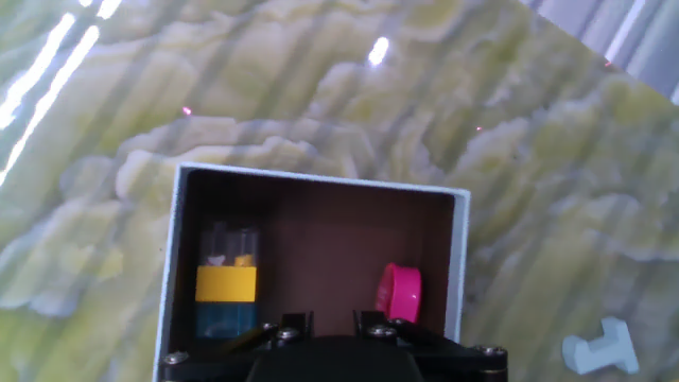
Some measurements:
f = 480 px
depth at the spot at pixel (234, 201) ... 29.4 centimetres
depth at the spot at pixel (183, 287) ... 24.6 centimetres
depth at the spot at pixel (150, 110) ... 29.3 centimetres
